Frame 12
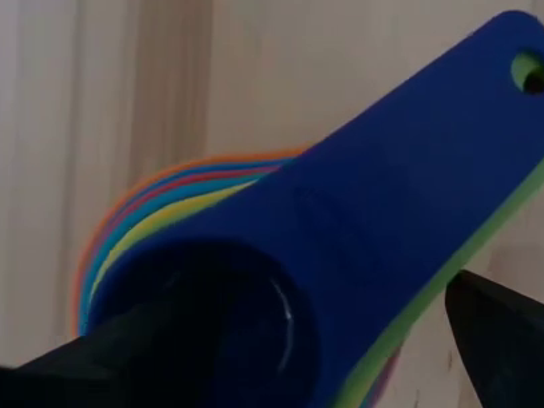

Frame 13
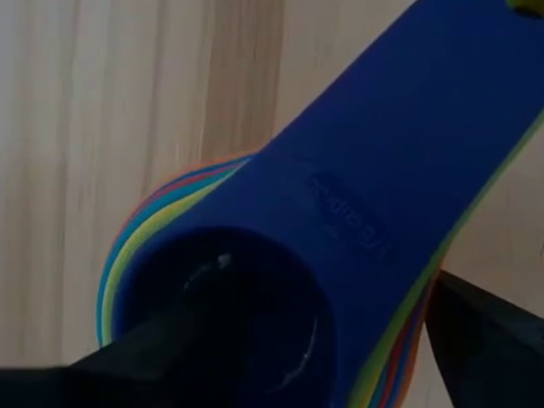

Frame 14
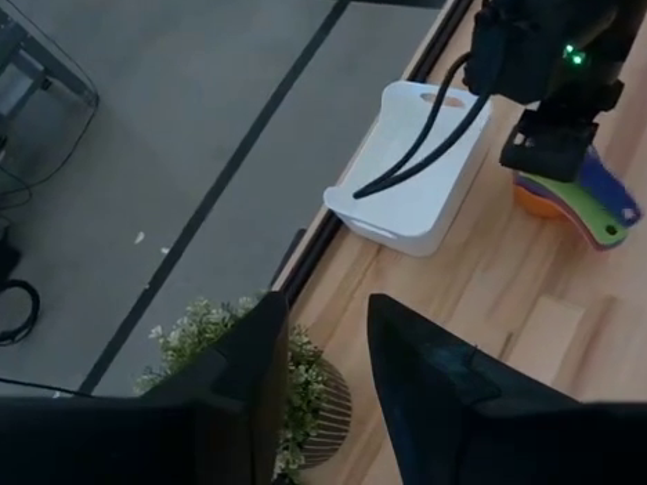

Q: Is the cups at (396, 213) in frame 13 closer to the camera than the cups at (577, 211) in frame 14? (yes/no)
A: yes
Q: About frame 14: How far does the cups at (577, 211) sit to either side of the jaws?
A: 26.2 centimetres right
